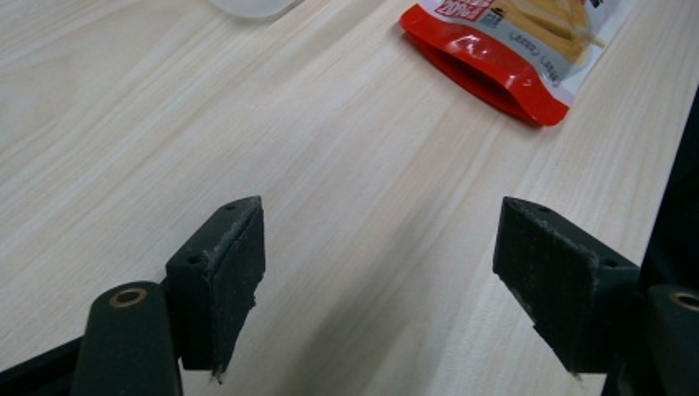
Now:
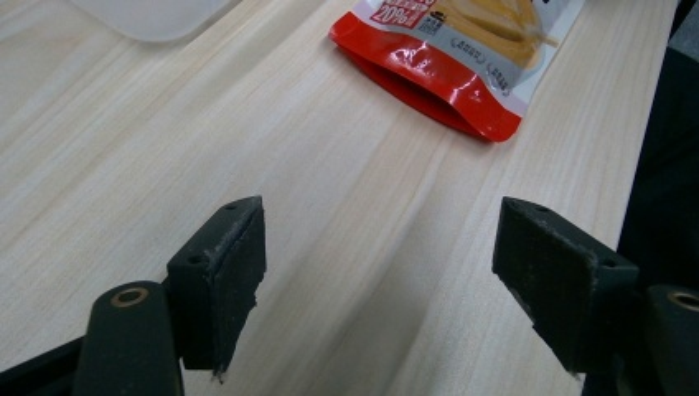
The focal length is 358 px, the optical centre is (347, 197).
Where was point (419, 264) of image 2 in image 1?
[472, 226]
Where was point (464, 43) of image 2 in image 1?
[521, 37]
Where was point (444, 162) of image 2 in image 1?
[496, 141]
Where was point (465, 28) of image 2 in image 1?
[523, 24]
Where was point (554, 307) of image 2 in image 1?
on the gripper
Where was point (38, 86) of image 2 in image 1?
[149, 49]
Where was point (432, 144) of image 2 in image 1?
[486, 125]
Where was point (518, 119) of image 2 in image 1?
[566, 108]
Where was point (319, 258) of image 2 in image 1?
[385, 212]
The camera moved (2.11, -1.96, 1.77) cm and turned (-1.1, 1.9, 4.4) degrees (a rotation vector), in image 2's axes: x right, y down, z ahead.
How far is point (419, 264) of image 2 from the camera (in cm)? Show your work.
In image 1: (472, 226)
Lens distortion: small
With the camera's turn undone = (472, 226) rotated by (1.1, -1.9, -4.4) degrees = (460, 210)
Shift in y = 210 − 264 = -54 px
Pixels from centre = 210 − 197 = 13 px
Depth = (focal length × move down − pixels from centre × move ahead) ÷ shift = (358 × (-1.96) − 13 × 1.77) ÷ (-54) = (-701.68 − 23.01) ÷ (-54) = -724.69 ÷ (-54) = 13.4 cm
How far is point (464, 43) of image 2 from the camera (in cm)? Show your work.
In image 1: (521, 37)
Lens distortion: small
With the camera's turn undone = (521, 37) rotated by (1.1, -1.9, -4.4) degrees = (495, 19)
Shift in x = 495 − 464 = 31 px
Pixels from centre = 495 − 347 = 148 px
Depth = (focal length × move right − pixels from centre × move ahead) ÷ shift = (358 × 2.11 − 148 × 1.77) ÷ 31 = (755.38 − 261.96) ÷ 31 = 493.42 ÷ 31 = 15.9 cm
